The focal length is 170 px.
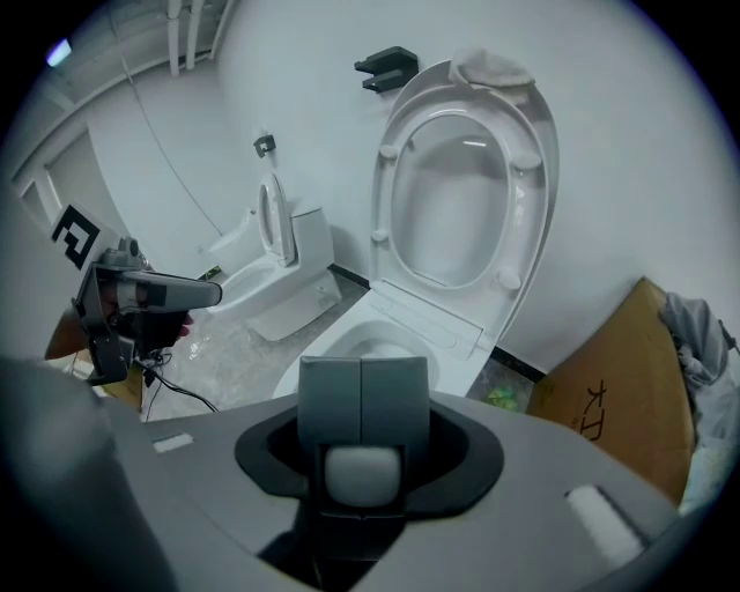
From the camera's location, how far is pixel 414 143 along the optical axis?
300 millimetres

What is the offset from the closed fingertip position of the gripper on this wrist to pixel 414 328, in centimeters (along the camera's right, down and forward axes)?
(11.9, 2.1, 31.5)

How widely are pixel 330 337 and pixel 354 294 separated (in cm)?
75.3

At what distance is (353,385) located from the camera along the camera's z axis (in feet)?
0.245

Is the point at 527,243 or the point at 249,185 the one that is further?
the point at 249,185

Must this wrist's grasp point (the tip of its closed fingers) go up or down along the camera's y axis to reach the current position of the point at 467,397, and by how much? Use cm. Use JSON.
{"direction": "down", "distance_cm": 36.7}

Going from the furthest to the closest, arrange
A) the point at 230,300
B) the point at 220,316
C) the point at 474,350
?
the point at 230,300
the point at 220,316
the point at 474,350

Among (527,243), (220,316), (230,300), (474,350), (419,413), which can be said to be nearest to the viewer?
(419,413)

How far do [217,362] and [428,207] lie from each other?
1402mm

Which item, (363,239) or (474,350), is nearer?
(474,350)

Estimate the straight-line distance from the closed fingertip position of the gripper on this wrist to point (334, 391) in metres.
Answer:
0.037

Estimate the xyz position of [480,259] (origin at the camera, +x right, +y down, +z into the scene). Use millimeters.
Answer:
(222, -79, 311)

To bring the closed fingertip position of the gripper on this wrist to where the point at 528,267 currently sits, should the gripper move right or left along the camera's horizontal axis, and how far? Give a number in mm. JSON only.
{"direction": "right", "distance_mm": 268}

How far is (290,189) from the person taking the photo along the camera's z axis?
44.58 inches

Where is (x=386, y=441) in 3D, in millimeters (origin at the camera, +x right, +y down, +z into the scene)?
(8, 63, 65)

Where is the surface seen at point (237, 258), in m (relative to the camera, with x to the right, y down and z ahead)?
(-1.217, -0.379, 1.382)

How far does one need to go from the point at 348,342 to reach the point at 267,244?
800 mm

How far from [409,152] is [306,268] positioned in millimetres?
682

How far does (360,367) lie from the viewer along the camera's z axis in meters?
0.078

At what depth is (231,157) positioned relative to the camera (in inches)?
53.18

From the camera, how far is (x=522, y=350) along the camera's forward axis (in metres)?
0.584

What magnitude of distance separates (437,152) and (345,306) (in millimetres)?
954

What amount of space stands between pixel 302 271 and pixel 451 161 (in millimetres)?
751

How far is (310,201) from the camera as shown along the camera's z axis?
746 mm

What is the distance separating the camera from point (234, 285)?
85.4 centimetres

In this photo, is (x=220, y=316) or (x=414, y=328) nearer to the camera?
(x=414, y=328)

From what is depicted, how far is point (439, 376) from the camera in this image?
337 millimetres
